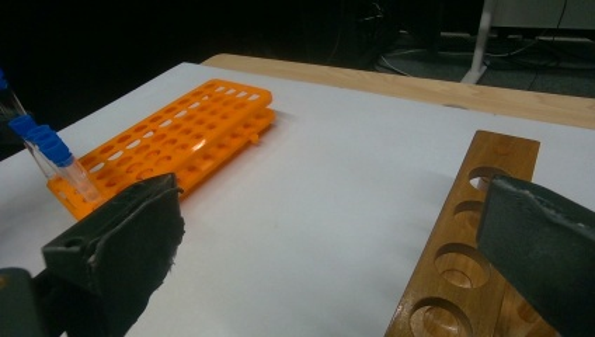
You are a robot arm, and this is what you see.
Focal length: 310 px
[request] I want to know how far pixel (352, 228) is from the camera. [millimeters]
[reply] Approximately 263 millimeters
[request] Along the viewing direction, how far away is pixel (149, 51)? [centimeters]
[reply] Approximately 117.2 centimeters
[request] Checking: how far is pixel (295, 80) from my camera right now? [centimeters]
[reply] Approximately 49.6 centimeters
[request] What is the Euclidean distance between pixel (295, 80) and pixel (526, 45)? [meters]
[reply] Approximately 1.762 meters
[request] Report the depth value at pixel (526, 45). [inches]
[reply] Approximately 64.3 inches
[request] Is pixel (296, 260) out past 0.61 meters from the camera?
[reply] No
